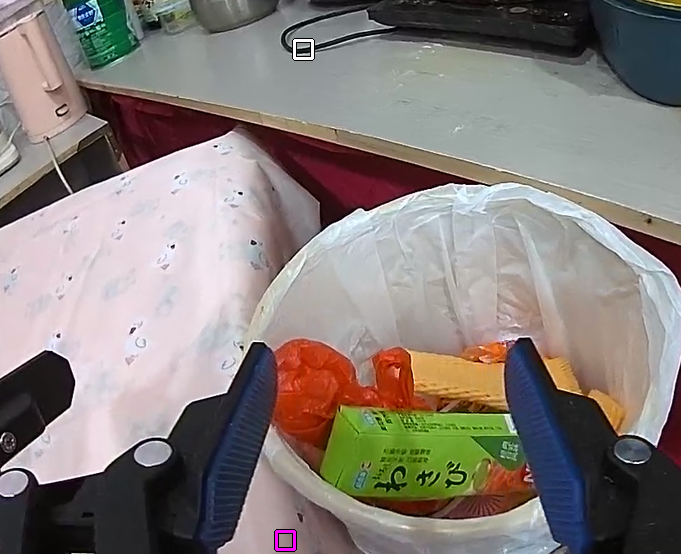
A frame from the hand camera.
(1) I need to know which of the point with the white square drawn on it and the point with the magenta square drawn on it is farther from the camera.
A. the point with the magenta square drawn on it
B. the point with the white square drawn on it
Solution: B.
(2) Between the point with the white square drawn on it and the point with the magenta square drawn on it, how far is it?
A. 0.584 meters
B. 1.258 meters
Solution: A.
